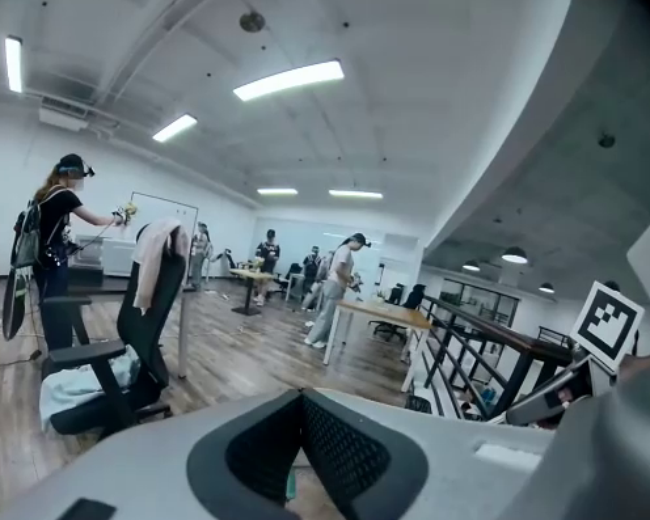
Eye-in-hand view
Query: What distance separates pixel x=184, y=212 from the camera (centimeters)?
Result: Approximately 323.4 centimeters.
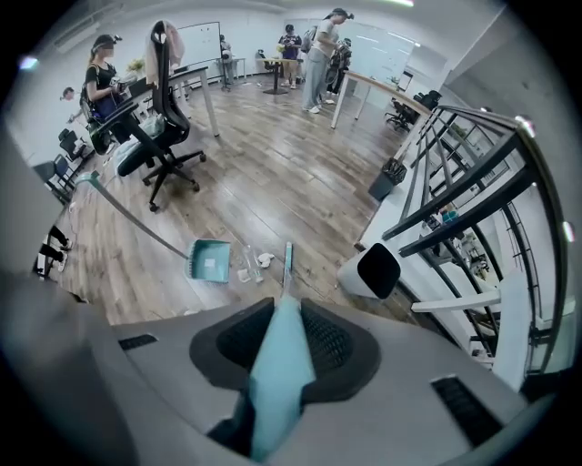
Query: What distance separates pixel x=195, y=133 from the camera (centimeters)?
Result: Approximately 133.1 centimeters.
